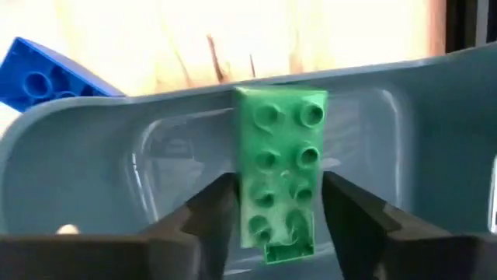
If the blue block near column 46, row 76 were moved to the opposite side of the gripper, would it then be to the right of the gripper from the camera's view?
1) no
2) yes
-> 2)
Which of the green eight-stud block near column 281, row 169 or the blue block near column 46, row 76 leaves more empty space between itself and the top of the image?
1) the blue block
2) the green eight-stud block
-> 2)
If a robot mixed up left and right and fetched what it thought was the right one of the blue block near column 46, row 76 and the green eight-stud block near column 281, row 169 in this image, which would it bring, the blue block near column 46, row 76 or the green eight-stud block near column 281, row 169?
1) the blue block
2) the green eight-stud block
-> 1)
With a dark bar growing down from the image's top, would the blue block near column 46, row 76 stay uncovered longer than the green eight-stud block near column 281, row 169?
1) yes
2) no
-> 2)
